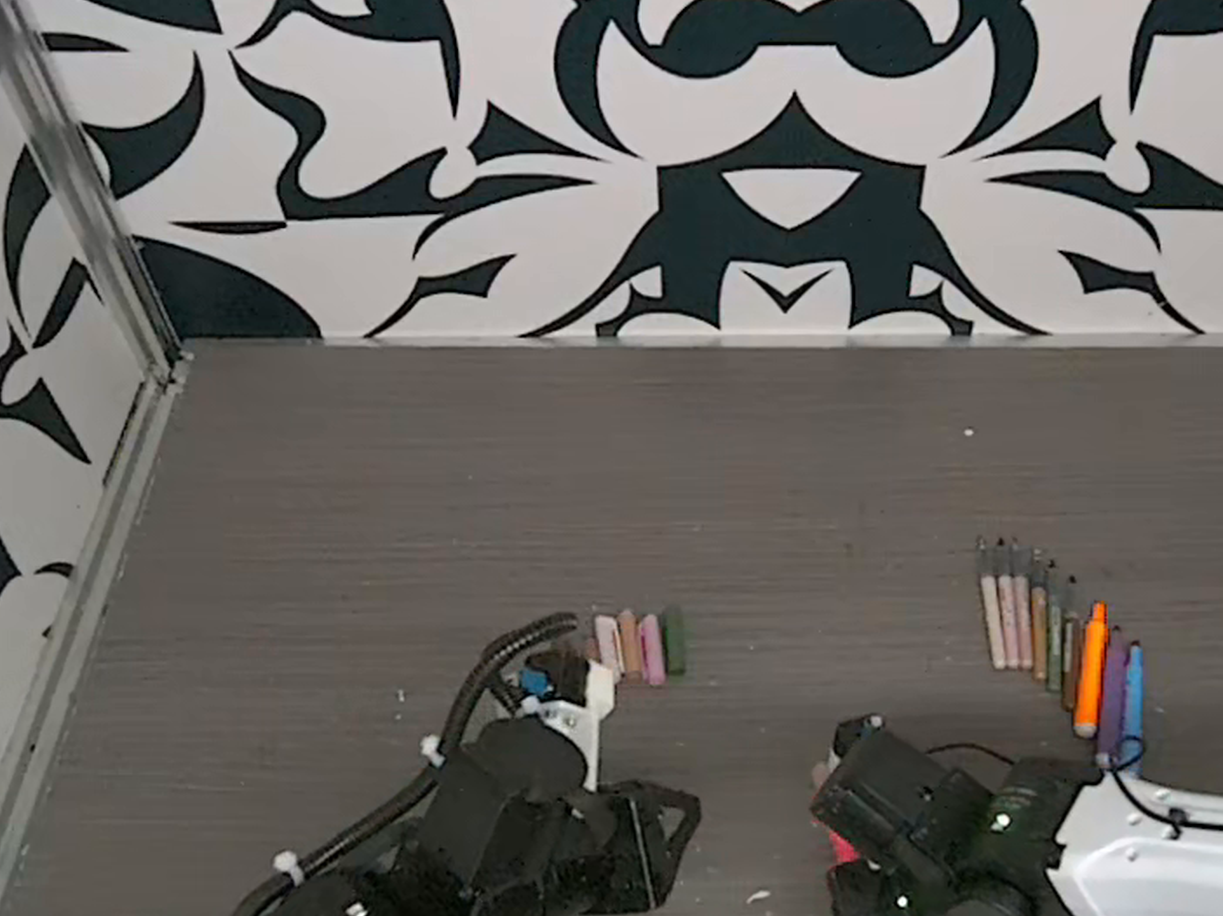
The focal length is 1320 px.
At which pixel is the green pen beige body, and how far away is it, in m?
(988, 559), 1.079 m
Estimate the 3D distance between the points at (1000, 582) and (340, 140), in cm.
66.2
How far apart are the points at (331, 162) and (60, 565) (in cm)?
41.2
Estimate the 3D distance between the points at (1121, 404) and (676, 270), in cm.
42.8
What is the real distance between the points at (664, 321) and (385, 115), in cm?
31.2
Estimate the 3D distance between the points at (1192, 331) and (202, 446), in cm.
93.6
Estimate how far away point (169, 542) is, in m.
1.114
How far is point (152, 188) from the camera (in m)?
1.146
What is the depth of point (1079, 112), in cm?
110.4
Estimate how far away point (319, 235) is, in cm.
118.4
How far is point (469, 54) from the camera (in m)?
1.056
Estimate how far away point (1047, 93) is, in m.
1.085
